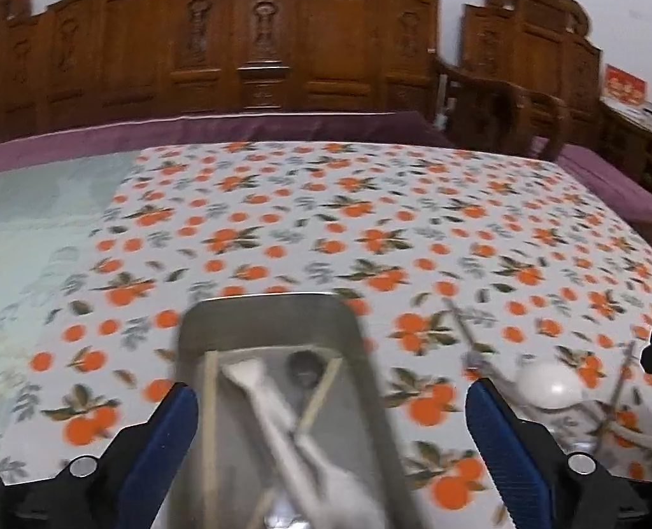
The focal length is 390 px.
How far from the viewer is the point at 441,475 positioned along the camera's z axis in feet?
0.726

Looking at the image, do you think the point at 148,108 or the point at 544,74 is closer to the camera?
the point at 148,108

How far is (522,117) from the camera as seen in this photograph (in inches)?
29.76

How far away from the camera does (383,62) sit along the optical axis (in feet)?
3.913

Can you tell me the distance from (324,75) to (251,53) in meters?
0.251

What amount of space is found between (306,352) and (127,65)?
125.4cm

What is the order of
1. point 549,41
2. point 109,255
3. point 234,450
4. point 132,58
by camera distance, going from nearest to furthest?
point 234,450 → point 109,255 → point 132,58 → point 549,41

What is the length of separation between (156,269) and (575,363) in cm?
41.5

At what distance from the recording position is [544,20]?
1150 mm

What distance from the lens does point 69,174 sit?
1.782 feet

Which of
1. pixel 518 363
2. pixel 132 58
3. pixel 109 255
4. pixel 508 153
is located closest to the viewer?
pixel 518 363

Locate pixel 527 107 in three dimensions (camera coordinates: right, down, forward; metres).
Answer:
(0.452, -0.360, 0.751)

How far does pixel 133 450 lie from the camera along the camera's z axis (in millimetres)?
78

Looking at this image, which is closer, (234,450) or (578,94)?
(234,450)

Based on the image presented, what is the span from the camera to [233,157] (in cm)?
59.4

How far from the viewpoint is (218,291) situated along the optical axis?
344 mm

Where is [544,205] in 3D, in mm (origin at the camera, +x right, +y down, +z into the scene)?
(353, -99, 561)

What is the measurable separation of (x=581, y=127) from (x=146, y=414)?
177.3 cm

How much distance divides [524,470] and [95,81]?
4.802 feet

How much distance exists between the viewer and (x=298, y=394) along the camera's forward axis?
0.266 metres

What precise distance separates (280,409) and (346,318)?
0.078 m

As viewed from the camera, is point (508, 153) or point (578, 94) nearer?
point (508, 153)

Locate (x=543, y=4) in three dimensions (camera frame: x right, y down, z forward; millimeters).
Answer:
(848, -1046, 1117)
